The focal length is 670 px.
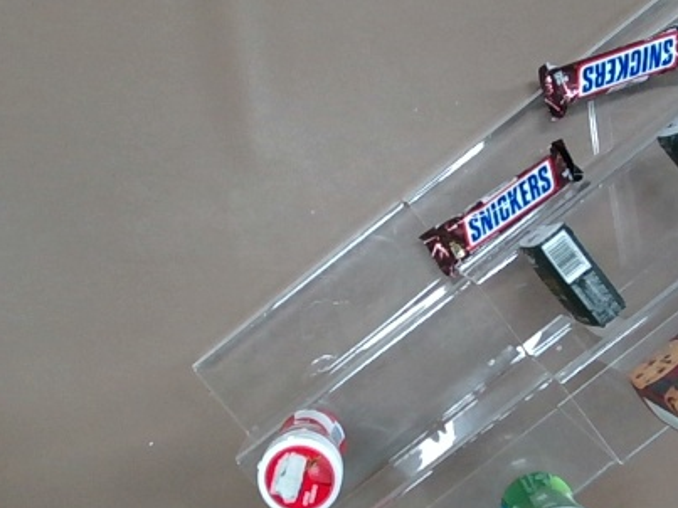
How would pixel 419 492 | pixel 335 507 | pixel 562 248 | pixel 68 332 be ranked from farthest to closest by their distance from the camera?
pixel 68 332 > pixel 335 507 > pixel 419 492 > pixel 562 248

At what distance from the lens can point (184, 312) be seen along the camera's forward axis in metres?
0.60

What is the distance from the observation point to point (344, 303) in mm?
588

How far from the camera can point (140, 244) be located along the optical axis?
0.60 metres

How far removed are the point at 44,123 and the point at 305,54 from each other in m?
0.23

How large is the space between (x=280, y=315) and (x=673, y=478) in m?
0.39

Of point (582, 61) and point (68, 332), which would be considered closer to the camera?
point (582, 61)

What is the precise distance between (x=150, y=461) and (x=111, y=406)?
0.06 meters

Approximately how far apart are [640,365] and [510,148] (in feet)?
0.75

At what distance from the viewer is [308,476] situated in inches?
16.25

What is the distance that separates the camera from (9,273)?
61.0 centimetres

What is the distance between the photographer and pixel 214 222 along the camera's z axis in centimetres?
60.0

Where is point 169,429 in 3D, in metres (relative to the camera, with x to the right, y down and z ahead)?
(-0.151, 0.158, 0.602)

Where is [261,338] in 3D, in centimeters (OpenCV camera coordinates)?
(-6.8, 7.5, 59.3)

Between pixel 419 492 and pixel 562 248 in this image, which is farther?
pixel 419 492

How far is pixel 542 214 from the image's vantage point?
526mm

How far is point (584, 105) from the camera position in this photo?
57.2 centimetres

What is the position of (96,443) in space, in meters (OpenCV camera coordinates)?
(-0.215, 0.170, 0.606)

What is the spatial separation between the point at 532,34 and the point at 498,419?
1.089 ft

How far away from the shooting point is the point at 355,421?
1.959 ft

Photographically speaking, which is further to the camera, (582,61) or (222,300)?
(222,300)

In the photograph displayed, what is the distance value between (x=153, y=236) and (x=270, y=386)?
16.6cm

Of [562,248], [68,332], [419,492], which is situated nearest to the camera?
[562,248]
